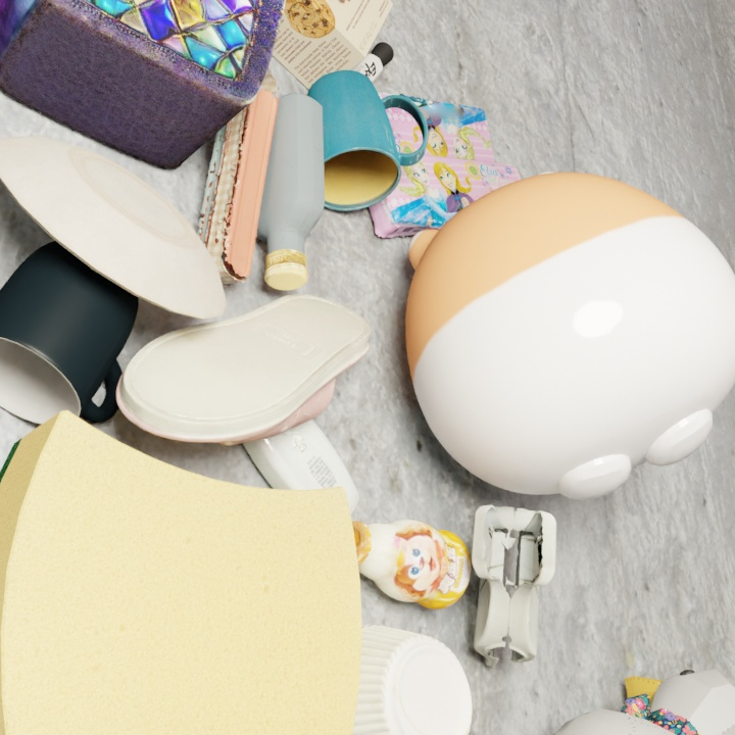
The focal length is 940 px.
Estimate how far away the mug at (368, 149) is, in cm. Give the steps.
Edge pixels: (351, 70), (351, 211)
Actual size ≈ 12.7 cm
Size in pixels = 211 - 70 = 141 px
Depth = focal length × actual size / size in pixels = 940 × 12.7 / 141 = 84.7 cm
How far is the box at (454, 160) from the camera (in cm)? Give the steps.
Edge pixels: (482, 110), (378, 236)
Actual size ≈ 16.7 cm
Size in pixels = √((482 - 378)² + (236 - 110)²) = 163 px
Depth = focal length × actual size / size in pixels = 940 × 16.7 / 163 = 96.3 cm
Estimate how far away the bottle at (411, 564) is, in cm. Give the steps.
Edge pixels: (357, 560), (469, 560)
Actual size ≈ 8.7 cm
Size in pixels = 469 - 357 = 112 px
Depth = focal length × actual size / size in pixels = 940 × 8.7 / 112 = 73.0 cm
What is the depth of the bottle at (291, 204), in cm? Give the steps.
Edge pixels: (308, 96), (280, 292)
Actual size ≈ 16.4 cm
Size in pixels = √((308 - 280)² + (292 - 96)²) = 198 px
Depth = focal length × actual size / size in pixels = 940 × 16.4 / 198 = 77.9 cm
